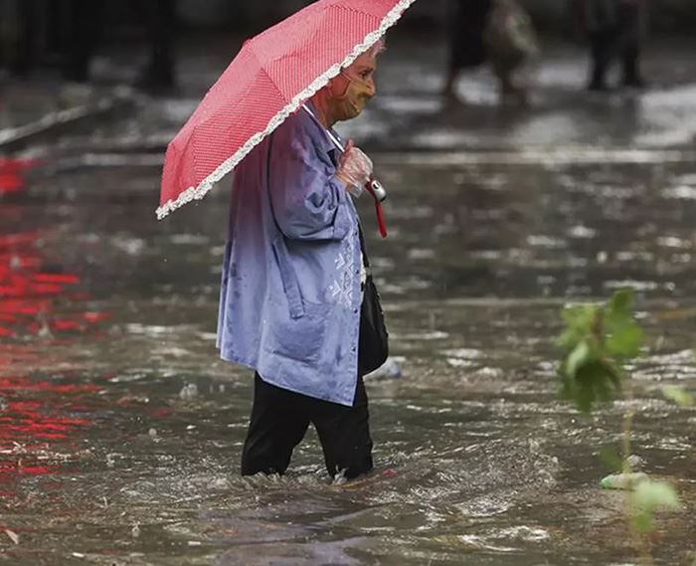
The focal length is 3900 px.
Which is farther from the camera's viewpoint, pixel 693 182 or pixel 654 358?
pixel 693 182

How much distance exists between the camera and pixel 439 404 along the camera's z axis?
16.3 m

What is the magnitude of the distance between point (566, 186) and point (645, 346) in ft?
54.8

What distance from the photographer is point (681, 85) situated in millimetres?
59094

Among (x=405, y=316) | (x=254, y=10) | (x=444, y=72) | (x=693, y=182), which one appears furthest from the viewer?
(x=254, y=10)

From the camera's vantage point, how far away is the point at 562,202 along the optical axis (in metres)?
32.3

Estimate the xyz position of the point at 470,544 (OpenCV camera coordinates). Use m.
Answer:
(0.37, 0.79, 11.70)

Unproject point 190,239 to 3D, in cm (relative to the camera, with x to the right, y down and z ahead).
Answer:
(-112, -31, 2761)

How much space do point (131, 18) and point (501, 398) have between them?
190 ft

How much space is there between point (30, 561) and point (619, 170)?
27.4 meters

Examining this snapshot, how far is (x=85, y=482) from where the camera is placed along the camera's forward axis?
1340 centimetres

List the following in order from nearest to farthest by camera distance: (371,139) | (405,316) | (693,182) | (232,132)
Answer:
(232,132)
(405,316)
(693,182)
(371,139)

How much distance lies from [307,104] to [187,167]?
489 millimetres

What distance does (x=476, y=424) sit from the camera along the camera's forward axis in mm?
15430

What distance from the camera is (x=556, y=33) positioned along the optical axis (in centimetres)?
7487

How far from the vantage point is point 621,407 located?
15891 millimetres

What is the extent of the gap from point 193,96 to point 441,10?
72.1 ft

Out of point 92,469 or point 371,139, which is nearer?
point 92,469

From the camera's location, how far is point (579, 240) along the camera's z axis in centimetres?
2733

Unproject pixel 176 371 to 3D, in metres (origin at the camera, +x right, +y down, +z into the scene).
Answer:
(-0.78, 0.40, 17.78)

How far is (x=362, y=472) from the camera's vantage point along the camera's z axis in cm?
1305

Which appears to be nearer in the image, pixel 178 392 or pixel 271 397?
pixel 271 397

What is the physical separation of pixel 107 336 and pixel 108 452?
5132 millimetres
